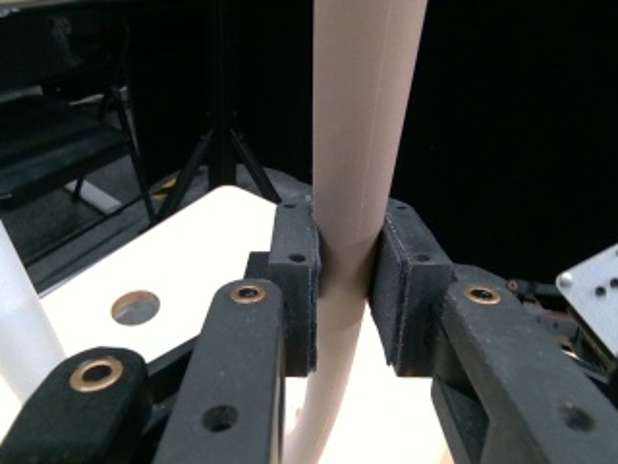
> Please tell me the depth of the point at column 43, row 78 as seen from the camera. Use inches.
around 36.9 inches
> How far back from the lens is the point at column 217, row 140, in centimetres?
around 150.7 centimetres
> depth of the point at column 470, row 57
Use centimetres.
around 103.4 centimetres
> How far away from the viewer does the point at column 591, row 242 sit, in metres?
around 1.087 metres
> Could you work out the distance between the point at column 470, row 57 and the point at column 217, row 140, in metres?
around 0.876 metres
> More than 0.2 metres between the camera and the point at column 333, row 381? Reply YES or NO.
NO
